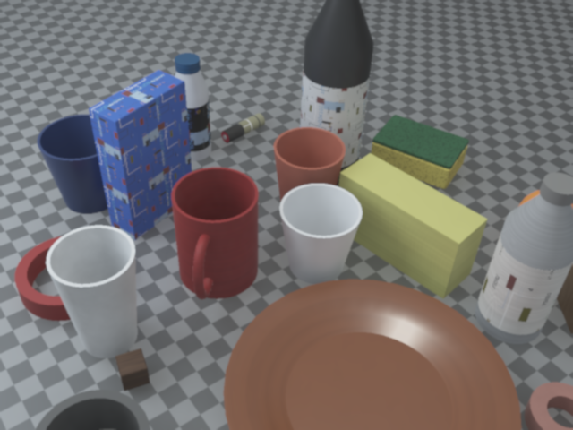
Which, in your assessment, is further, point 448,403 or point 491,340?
point 491,340

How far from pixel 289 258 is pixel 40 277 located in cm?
26.6

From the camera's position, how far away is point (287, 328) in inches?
25.51

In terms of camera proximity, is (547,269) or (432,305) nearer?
(547,269)

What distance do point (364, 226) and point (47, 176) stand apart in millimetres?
403

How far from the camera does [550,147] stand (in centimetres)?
91.3

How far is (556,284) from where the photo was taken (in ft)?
1.985

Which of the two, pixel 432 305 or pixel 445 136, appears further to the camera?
pixel 445 136

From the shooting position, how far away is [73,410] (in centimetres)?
54.3

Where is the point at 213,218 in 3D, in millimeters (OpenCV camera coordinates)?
(-80, 3, 723)

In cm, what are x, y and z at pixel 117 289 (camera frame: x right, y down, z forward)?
(-14.5, 6.4, 56.6)

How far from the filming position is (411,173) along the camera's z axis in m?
0.847

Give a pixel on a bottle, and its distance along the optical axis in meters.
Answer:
(529,264), 0.589 meters

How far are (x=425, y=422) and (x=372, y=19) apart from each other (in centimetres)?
81.1

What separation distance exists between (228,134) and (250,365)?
0.370 metres

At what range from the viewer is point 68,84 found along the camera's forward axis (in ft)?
3.260

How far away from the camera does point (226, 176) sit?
26.96 inches

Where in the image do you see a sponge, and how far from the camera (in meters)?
(420,150), 0.832 meters

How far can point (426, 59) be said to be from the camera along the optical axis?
1088mm
